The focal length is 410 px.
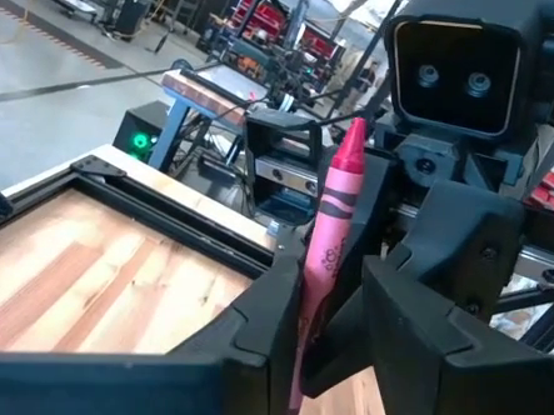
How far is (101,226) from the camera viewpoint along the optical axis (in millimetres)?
531

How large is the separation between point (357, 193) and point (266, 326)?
4.4cm

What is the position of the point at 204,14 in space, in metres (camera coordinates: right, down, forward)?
(-1.016, -2.722, 5.729)

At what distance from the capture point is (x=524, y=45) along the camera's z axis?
4.63 inches

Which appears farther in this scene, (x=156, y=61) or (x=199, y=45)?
(x=199, y=45)

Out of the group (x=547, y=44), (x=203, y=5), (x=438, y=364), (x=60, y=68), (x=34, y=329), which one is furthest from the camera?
(x=203, y=5)

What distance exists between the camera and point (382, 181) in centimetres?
14.2

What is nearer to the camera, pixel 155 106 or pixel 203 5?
pixel 155 106

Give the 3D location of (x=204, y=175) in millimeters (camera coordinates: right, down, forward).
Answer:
(-468, -207, 2665)

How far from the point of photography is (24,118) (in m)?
2.579

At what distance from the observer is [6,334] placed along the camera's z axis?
0.346 m

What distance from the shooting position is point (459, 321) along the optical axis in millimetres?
67

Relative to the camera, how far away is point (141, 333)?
0.416 m

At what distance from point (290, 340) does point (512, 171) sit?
0.363ft

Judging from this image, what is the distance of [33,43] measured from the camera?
12.545 ft

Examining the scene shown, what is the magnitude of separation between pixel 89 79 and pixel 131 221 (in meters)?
3.719

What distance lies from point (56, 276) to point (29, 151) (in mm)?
2215

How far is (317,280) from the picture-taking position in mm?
101

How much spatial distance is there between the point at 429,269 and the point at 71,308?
0.382 metres

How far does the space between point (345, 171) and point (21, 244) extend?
0.449 metres

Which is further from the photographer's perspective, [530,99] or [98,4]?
[98,4]

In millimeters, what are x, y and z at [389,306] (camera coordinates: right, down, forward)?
(23, 20, 81)

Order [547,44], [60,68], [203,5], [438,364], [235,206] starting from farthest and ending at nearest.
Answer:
[203,5], [60,68], [235,206], [547,44], [438,364]
